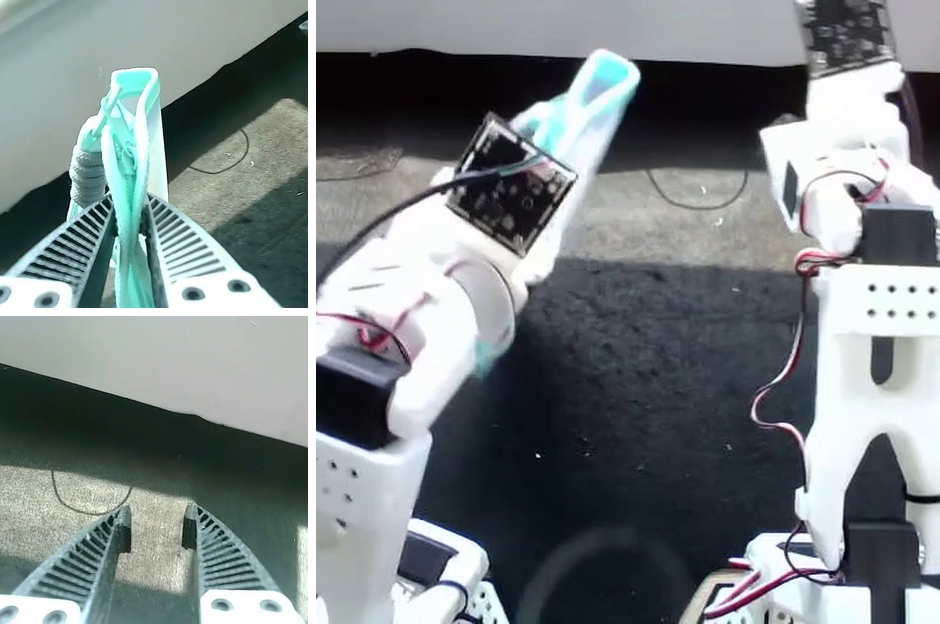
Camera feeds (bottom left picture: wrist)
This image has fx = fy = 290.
[INFO] sensor-to-pixel <262, 439> distance: 464 millimeters.
[INFO] the white wall seen at <200, 361> observed depth: 345 millimeters.
[INFO] pixel <194, 365> depth (from camera): 350 millimeters.
[INFO] point-to-point distance the white wall seen at <200, 361>–pixel <30, 407>: 234 millimeters.
[INFO] true distance pixel <194, 365> to pixel <262, 439>: 185 millimeters.
[INFO] camera depth of pixel <30, 407>: 396 millimeters.
[INFO] depth reading for pixel <205, 361>: 345 millimeters.
[INFO] direct distance pixel <145, 387>–pixel <277, 583>: 290 millimeters.
